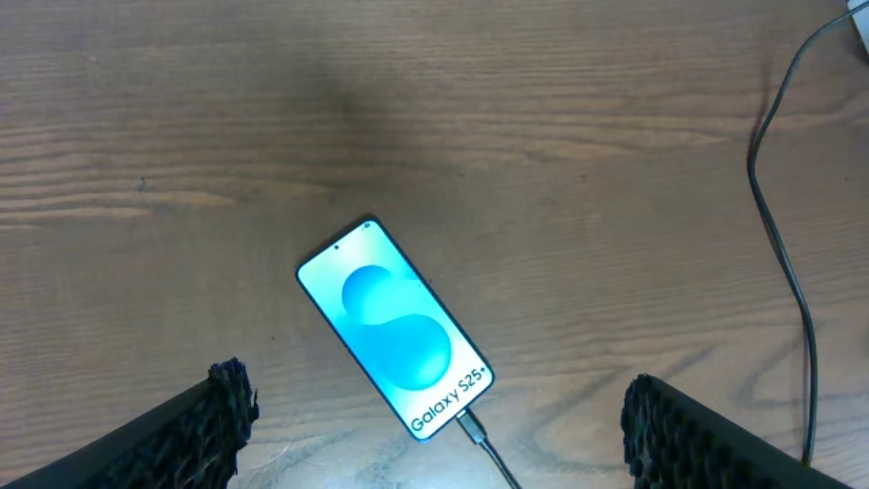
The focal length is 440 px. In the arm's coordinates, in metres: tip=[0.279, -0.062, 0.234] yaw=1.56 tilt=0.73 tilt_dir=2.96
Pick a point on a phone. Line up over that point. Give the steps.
Phone: pixel (421, 360)
Where the gripper would land: (387, 372)
Offset right in the picture ≈ 0.024 m
Offset up in the picture ≈ 0.008 m
Picture right, in the arm's axes = (cos(yaw), sin(yaw)) = (cos(1.56), sin(1.56)) = (0.011, 1.000)
Picture up, in the arm's axes = (-sin(yaw), cos(yaw)) = (-1.000, 0.011)
Move = offset right · picture right + offset up · picture up = 0.024 · (0.011, 1.000) + 0.008 · (-1.000, 0.011) = (-0.008, 0.024) m
Target = tip + move = (0.279, -0.062) + (-0.008, 0.024) = (0.271, -0.038) m
Length of the move = √((-0.008)² + 0.024²) = 0.025 m
Already lined up (within 0.02 m)? 0.025 ≥ 0.02, so no
